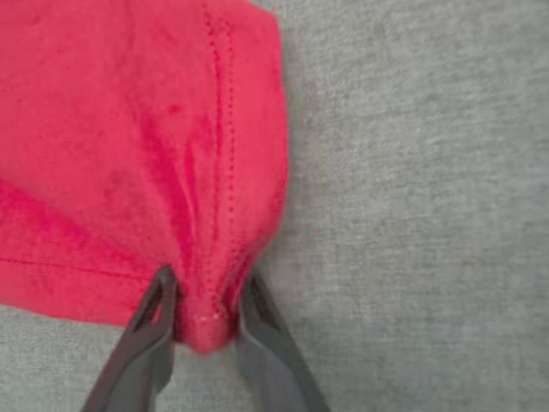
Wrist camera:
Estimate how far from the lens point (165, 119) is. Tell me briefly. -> Depth: 10.0 centimeters.
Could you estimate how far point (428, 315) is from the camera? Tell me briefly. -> The camera is 8.7 centimeters from point (428, 315).
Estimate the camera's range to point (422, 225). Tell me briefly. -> Around 8.9 centimeters.
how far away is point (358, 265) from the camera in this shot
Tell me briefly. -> The depth is 9.1 centimeters.
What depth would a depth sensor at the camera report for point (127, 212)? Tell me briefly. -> The depth is 10.0 centimeters.
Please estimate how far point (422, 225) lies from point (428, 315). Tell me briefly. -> That's roughly 2.0 centimeters.
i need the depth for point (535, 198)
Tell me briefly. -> Its depth is about 8.5 centimeters.
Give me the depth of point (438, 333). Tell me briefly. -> I'd say 8.7 centimeters.
